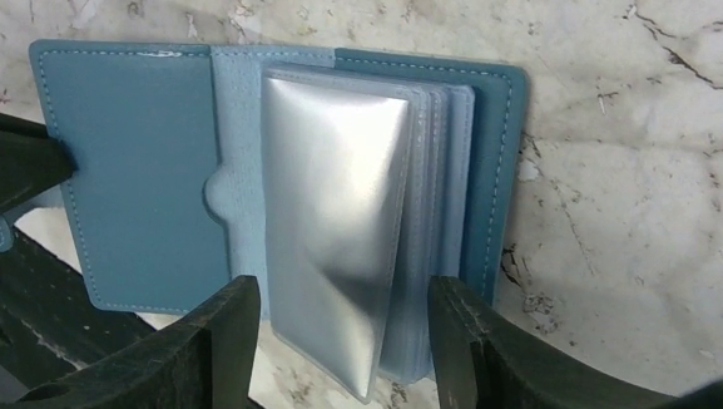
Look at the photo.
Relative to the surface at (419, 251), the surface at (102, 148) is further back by 35 millimetres.
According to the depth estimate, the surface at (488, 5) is 140 millimetres from the camera.
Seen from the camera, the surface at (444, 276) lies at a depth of 143 millimetres.
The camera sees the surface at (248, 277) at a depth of 145 millimetres.
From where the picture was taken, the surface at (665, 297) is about 139 millimetres away.
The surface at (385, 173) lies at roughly 144 millimetres from the camera.
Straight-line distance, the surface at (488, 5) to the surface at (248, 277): 94 millimetres.
